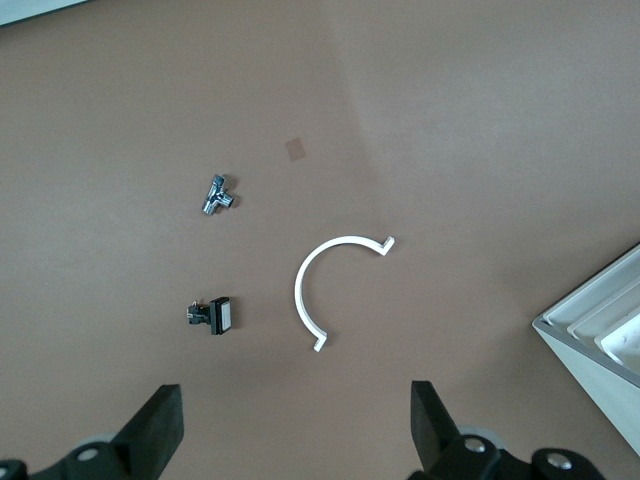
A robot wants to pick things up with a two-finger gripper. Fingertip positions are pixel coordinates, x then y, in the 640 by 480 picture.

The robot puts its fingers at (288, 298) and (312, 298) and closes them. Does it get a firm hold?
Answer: Yes

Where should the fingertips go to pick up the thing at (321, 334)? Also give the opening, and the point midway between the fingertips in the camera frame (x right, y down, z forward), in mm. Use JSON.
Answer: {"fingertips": [[289, 293], [310, 294]], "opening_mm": 32, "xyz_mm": [-34, 73, 575]}

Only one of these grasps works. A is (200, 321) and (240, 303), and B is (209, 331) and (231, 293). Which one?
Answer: B

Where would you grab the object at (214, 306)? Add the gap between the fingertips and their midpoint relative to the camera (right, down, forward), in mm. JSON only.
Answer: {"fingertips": [[210, 285], [216, 342]], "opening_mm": 88, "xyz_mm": [-165, 105, 581]}

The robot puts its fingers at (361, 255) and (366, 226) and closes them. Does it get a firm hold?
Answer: Yes

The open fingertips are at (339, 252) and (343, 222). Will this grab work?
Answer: No

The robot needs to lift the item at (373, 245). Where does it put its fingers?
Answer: [[371, 232], [374, 259]]

